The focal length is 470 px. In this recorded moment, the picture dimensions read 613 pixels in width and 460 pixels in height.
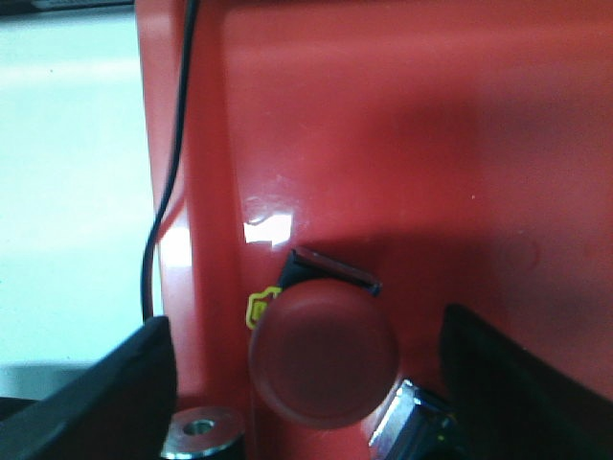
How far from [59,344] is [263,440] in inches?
3.69

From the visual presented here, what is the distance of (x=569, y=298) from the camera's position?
19.4cm

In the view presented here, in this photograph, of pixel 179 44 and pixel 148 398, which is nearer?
pixel 148 398

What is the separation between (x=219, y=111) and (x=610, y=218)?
0.536 feet

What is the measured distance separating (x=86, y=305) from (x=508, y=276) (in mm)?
174

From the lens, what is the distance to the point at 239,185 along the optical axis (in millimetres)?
192

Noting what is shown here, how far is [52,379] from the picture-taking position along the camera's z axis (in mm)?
199

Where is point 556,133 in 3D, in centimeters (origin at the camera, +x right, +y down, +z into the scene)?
(10.1, -3.4, 19.1)

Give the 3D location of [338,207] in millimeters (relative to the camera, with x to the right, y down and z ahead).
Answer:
(14, -5, 193)

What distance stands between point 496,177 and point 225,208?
11.0 cm

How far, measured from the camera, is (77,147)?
195 millimetres

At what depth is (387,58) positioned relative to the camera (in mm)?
189

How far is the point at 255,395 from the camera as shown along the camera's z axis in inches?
7.71

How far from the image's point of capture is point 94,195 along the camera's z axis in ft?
0.642

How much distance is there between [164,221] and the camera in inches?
6.50

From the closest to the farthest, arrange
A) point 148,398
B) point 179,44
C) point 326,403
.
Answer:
point 148,398
point 326,403
point 179,44

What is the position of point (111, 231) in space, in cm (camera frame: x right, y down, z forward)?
(-7.9, 0.5, 19.6)

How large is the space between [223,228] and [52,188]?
0.074 m

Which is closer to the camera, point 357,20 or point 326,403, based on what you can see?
point 326,403

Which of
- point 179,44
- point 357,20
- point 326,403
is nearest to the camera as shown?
point 326,403

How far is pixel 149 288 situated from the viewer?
188 millimetres

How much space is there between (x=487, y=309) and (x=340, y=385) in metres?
0.102
